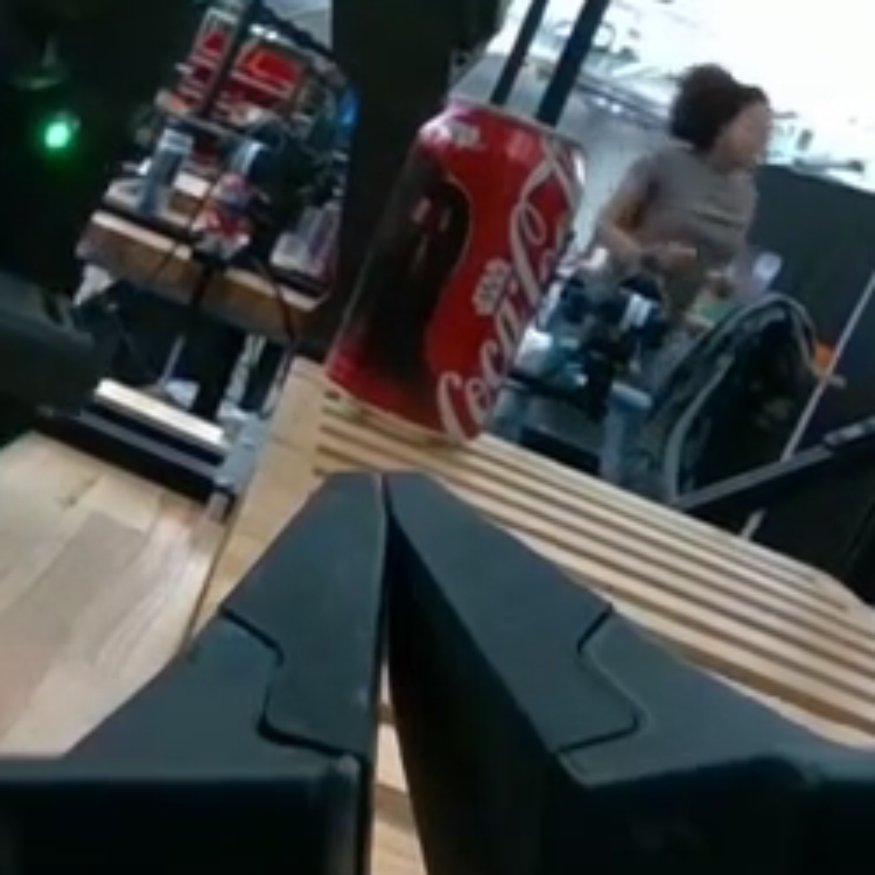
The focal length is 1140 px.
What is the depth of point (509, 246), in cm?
45.4
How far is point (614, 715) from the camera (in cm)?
6.1
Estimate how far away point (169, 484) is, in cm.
79.2
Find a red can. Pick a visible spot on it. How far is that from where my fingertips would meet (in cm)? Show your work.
Where the fingertips would meet: pixel (389, 526), depth ≈ 11.0 cm
Red can: pixel (474, 229), depth ≈ 45.2 cm
Forward = object depth − fingertip depth = 45.2 − 11.0 = 34.2 cm
Right of the fingertips ≈ 6.6 cm
Down from the fingertips ≈ -5.9 cm
Distance = √(forward² + right² + down²) = √(34.2² + 6.6² + (-5.9)²) = 35.3 cm
